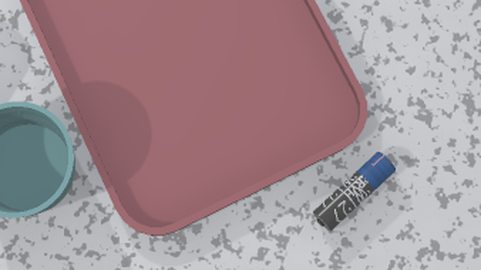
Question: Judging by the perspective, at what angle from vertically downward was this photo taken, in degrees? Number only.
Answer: 9

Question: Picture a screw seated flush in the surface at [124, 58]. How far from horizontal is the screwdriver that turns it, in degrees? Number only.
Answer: 90

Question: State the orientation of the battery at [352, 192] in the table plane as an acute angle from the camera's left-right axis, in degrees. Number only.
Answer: 42

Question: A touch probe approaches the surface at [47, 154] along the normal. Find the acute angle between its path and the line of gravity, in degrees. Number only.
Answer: 0

